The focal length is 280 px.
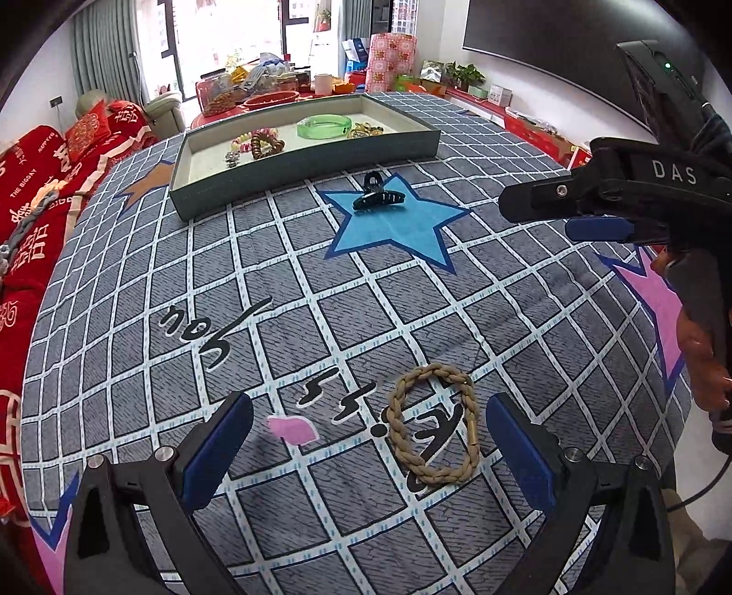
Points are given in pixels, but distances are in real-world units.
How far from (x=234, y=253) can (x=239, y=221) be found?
3.9 centimetres

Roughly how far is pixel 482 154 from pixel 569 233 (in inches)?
7.96

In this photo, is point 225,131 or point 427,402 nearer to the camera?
point 427,402

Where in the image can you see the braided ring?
(433, 423)

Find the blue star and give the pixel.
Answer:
(396,224)

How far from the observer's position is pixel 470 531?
0.314ft

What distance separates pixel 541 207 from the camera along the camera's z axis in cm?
10.1

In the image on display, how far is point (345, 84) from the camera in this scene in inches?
33.61

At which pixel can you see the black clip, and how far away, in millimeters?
[378, 194], 212 millimeters

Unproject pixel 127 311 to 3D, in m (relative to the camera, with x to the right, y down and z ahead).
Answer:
(-0.184, -0.001, 0.156)

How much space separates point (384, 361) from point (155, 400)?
136mm

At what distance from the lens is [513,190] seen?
113mm

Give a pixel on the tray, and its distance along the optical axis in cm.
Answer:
(301, 169), 23.5 cm

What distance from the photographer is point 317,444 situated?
12.0 cm

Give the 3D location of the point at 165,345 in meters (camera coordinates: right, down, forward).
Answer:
(-0.129, 0.020, 0.144)

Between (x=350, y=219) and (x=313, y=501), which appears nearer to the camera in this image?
(x=313, y=501)

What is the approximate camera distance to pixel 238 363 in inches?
5.58

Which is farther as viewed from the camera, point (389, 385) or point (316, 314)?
point (316, 314)

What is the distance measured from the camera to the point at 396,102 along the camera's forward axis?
1.490 ft

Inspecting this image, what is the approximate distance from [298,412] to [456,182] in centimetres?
25.5

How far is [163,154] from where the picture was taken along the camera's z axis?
0.331 m
